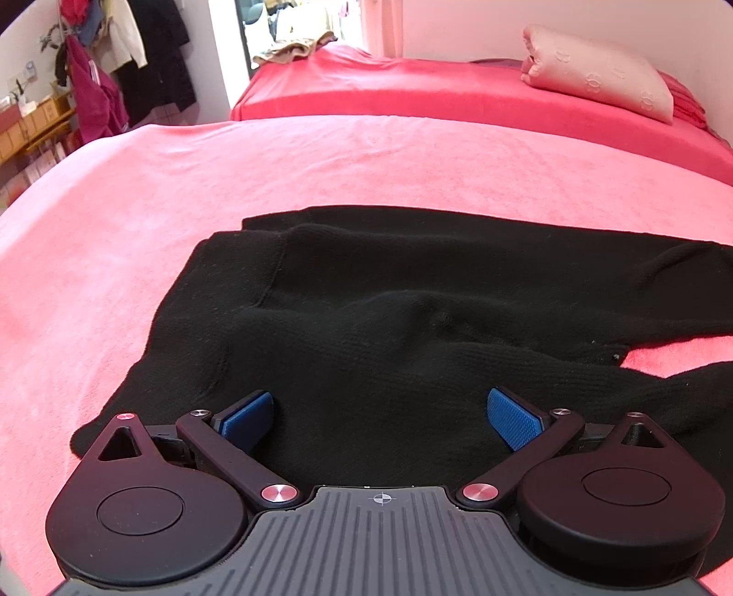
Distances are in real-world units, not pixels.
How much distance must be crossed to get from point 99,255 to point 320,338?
324 mm

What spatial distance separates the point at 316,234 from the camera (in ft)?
0.731

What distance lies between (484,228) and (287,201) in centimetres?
19.4

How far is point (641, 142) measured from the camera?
0.654 m

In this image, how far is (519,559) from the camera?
44 millimetres

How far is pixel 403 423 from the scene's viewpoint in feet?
0.457

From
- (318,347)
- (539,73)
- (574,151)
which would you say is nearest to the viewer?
(318,347)

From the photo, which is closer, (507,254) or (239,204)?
(507,254)

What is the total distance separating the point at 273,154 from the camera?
0.403m

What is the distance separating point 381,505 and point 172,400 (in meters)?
0.132

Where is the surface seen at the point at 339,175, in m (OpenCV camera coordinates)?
(-0.044, -0.148, 0.348)

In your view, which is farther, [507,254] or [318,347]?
[507,254]

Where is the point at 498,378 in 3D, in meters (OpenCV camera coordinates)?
(0.055, 0.031, 0.150)

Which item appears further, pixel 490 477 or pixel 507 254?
pixel 507 254

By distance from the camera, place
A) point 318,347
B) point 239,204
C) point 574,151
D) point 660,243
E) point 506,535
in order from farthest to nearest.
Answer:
1. point 574,151
2. point 239,204
3. point 660,243
4. point 318,347
5. point 506,535

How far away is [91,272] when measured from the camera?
26.9cm

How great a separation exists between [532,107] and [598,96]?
258 millimetres

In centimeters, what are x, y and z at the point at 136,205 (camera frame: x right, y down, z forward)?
(-31.7, -13.9, 34.6)

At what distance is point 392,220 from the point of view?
0.899ft

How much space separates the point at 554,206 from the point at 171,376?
351mm

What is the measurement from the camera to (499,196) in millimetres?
316

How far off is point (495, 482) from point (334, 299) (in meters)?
0.156

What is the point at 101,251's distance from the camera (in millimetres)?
289
